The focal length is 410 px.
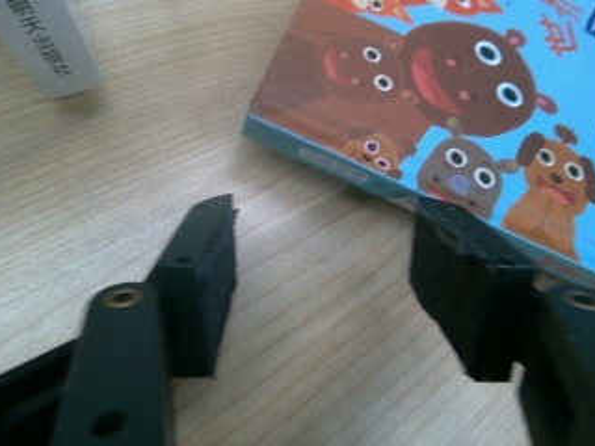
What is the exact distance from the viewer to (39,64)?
92mm

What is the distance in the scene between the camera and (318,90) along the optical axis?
0.109 m

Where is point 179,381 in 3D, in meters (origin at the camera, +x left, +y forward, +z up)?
(0.029, 0.096, -0.038)

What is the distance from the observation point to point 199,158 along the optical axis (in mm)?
116

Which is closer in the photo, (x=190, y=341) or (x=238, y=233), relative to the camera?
(x=190, y=341)

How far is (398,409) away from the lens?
10.8cm

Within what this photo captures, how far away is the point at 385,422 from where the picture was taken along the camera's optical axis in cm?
10.6

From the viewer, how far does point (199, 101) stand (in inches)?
4.82

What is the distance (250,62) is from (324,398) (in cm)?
10.4

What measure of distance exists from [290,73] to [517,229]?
2.94 inches

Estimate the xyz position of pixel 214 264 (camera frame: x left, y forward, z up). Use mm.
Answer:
(15, 74, -8)

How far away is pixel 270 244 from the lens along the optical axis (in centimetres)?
11.3

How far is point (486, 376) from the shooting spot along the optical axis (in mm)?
75

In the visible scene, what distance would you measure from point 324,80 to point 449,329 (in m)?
0.071

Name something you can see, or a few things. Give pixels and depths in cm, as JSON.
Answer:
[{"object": "blue book", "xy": [465, 91], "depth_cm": 12.3}]

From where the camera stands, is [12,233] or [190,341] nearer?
[190,341]

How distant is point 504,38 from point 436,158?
0.059 meters
